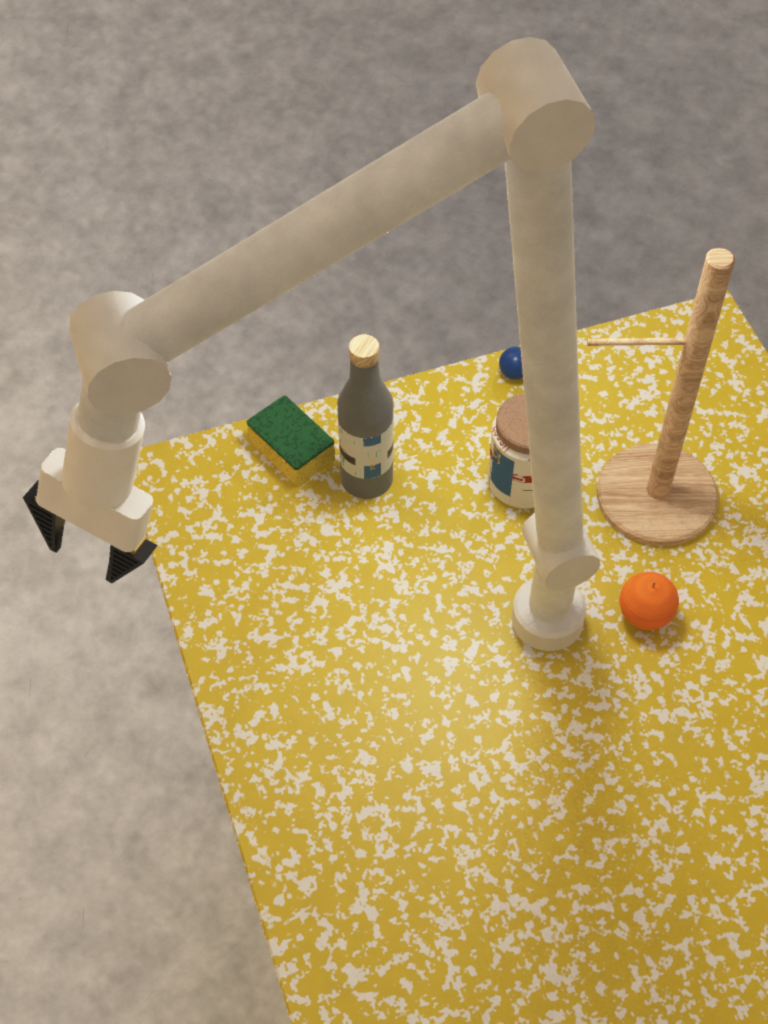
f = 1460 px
[request] Who is nearer to the camera, the surface at 288,296 or the sponge at pixel 291,440?
A) the surface at 288,296 B) the sponge at pixel 291,440
[reply] B
[request] Who is nearer to the camera, the surface at 318,384 or the ball at pixel 511,363?
A) the ball at pixel 511,363 B) the surface at 318,384
[reply] A
[request] Who is nearer to the camera, the surface at 531,265 or the surface at 696,497?
A) the surface at 531,265 B) the surface at 696,497
[reply] A
[request] Who is nearer to the camera, the surface at 583,323 or the bottle at pixel 365,424?
A) the surface at 583,323 B) the bottle at pixel 365,424
[reply] B
[request] Who is nearer to the camera, the surface at 553,60 or the surface at 689,518?
A) the surface at 553,60 B) the surface at 689,518
[reply] A
[request] Tell me the distance between the ball at pixel 511,363 and the surface at 583,323.
A) 1.0 metres B) 2.1 metres C) 0.5 metres
[reply] A
